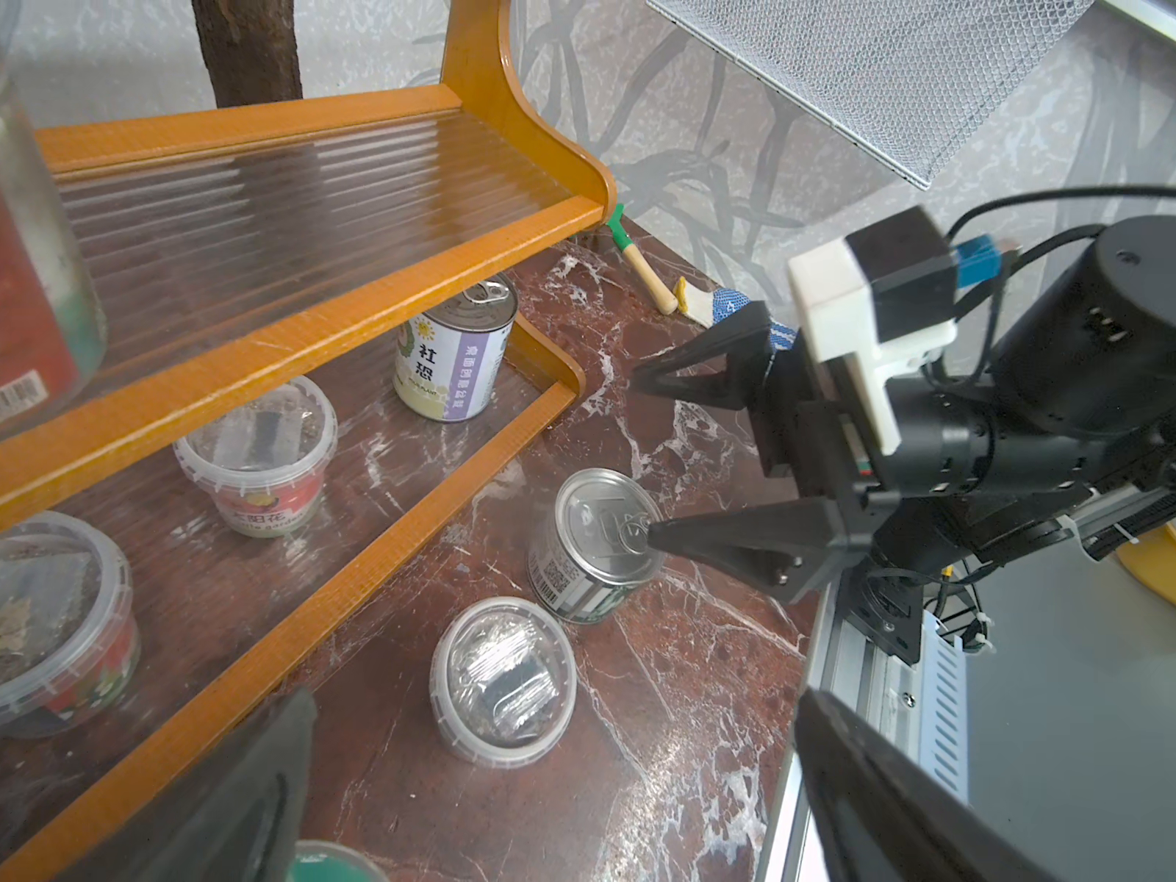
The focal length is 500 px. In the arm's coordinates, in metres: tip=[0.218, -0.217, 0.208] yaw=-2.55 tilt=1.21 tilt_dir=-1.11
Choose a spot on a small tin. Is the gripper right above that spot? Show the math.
Small tin: pixel (589, 553)
Going straight down, the gripper lands at: (418, 826)
Gap right in the picture ≈ 0.071 m
Gap up in the picture ≈ 0.118 m
Picture right, in the arm's axes = (cos(yaw), sin(yaw)) = (cos(-2.55), sin(-2.55)) = (-0.830, -0.558)
Picture up, in the arm's axes = (-sin(yaw), cos(yaw)) = (0.558, -0.830)
Move = gap right × picture right + gap up × picture up = 0.071 × (-0.830, -0.558) + 0.118 × (0.558, -0.830) = (0.007, -0.138) m
Target = tip + move = (0.218, -0.217) + (0.007, -0.138) = (0.225, -0.355) m
Length of the move = √(0.007² + (-0.138)²) = 0.138 m
Lined up (within 0.02 m)? 0.138 ≥ 0.02, so no
